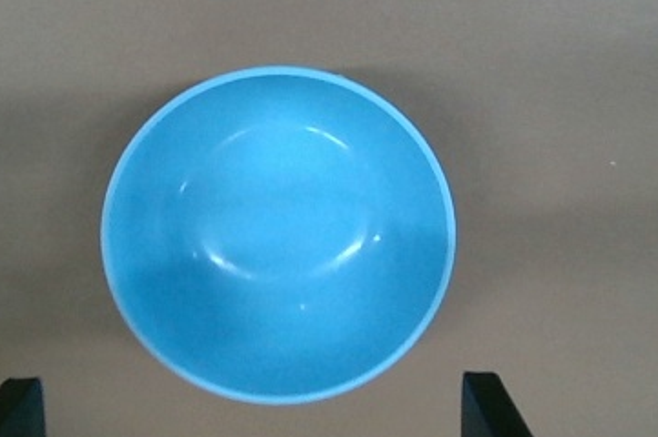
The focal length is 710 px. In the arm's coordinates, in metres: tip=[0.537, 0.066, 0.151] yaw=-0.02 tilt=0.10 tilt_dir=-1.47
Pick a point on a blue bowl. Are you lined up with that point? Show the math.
Blue bowl: at (279, 261)
Spot straight below the gripper: (273, 197)
Gap right in the picture ≈ 0.003 m
Gap up in the picture ≈ -0.030 m
Picture right, in the arm's axes = (cos(yaw), sin(yaw)) = (cos(-0.02), sin(-0.02)) = (1.000, -0.020)
Picture up, in the arm's axes = (-sin(yaw), cos(yaw)) = (0.020, 1.000)
Move = gap right × picture right + gap up × picture up = 0.003 × (1.000, -0.020) + (-0.030) × (0.020, 1.000) = (0.002, -0.030) m
New position = tip + move = (0.537, 0.066) + (0.002, -0.030) = (0.539, 0.036) m
Length of the move = √(0.002² + (-0.030)²) = 0.030 m
Lined up (within 0.02 m)? 0.030 ≥ 0.02, so no
